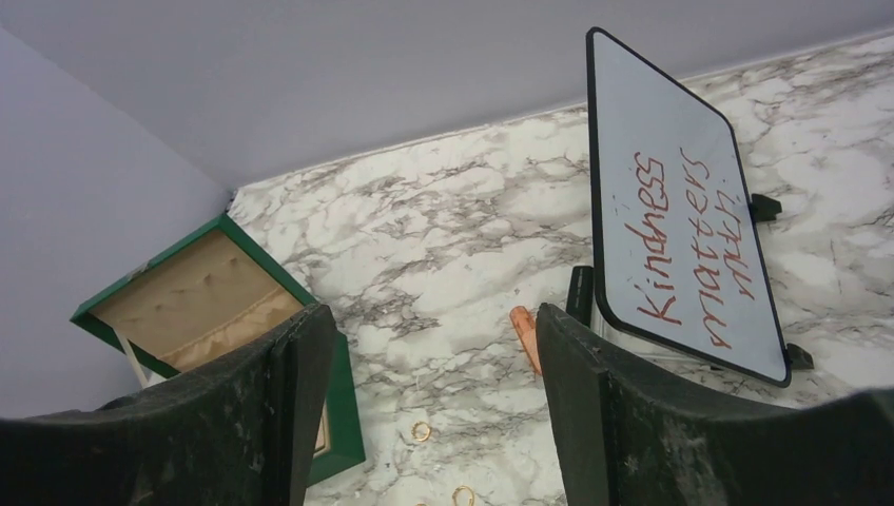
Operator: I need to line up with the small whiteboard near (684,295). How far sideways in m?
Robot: right by 0.178 metres
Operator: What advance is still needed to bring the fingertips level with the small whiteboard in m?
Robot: about 0.110 metres
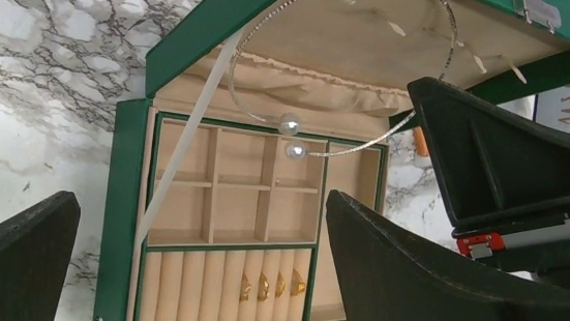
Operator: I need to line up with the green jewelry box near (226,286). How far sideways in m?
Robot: right by 0.010 metres
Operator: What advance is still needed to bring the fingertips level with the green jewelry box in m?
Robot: about 0.046 metres
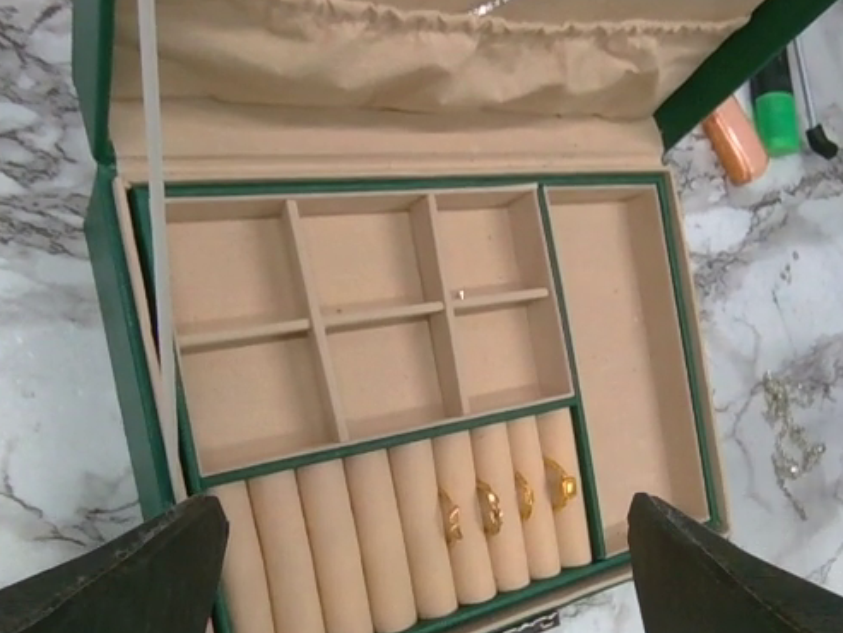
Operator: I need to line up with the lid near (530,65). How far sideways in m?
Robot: right by 0.032 metres
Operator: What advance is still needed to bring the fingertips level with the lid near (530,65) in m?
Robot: about 0.162 metres
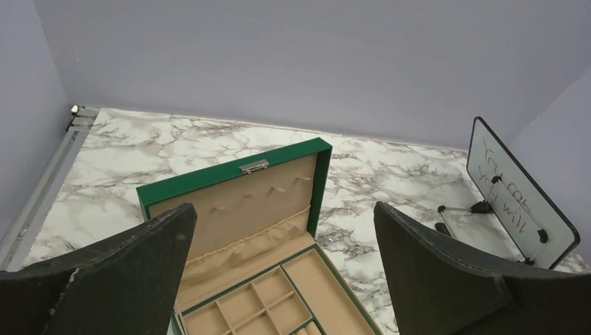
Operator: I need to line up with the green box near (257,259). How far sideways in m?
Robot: left by 0.051 metres
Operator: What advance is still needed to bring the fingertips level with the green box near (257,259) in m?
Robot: about 0.100 metres
